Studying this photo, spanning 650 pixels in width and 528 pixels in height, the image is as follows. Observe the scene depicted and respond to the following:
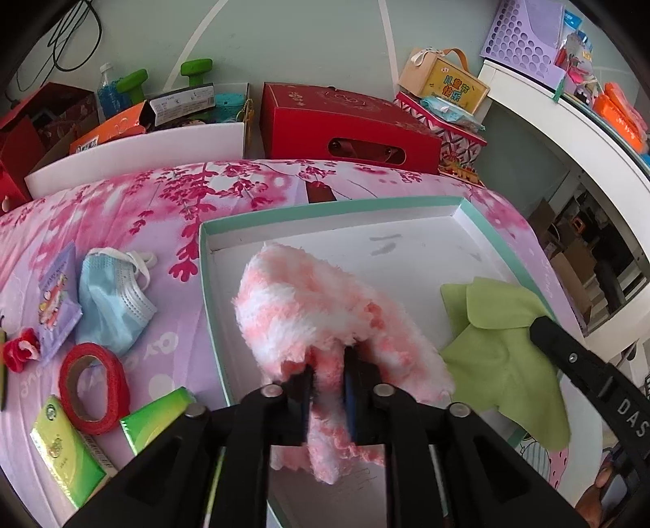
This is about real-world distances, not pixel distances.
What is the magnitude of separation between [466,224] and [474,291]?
0.134m

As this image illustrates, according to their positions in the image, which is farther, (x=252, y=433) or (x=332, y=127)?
(x=332, y=127)

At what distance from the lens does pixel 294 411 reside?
0.237 ft

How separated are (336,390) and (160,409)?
9.0cm

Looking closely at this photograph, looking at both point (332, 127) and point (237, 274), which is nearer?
point (237, 274)

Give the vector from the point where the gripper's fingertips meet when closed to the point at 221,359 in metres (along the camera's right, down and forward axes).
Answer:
(-0.052, 0.006, -0.015)

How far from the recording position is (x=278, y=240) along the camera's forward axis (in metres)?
0.201

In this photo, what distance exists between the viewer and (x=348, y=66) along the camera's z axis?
441 millimetres

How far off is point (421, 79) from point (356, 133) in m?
0.292

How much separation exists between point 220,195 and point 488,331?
0.868 ft

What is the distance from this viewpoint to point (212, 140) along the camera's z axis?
0.258m

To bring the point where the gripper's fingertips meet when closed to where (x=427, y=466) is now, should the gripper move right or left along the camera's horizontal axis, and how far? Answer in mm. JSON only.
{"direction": "right", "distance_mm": 26}

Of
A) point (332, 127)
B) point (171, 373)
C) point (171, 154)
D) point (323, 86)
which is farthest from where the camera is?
point (323, 86)

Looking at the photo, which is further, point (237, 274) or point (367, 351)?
point (237, 274)

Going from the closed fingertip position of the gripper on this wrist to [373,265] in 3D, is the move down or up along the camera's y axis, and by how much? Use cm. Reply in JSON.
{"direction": "up", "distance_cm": 4.6}

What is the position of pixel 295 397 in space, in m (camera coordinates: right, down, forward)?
(-0.009, 0.039, 0.076)

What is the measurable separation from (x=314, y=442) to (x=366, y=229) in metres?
0.185

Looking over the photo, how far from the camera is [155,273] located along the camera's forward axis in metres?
0.160

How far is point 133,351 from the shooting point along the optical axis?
0.406 feet

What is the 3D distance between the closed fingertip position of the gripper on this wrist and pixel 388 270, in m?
0.102

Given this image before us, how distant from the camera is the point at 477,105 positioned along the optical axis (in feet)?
1.508

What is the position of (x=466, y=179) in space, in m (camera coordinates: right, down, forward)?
(0.334, -0.235, 0.484)

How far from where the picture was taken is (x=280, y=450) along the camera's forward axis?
10.0 centimetres

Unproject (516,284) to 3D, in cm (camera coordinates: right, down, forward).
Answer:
(21.8, 0.6, 22.0)

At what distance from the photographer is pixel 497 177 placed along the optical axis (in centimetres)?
85.9

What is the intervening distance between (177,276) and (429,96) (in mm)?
638

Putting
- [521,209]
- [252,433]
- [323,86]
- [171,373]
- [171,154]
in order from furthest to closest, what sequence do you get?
[521,209]
[323,86]
[171,154]
[171,373]
[252,433]
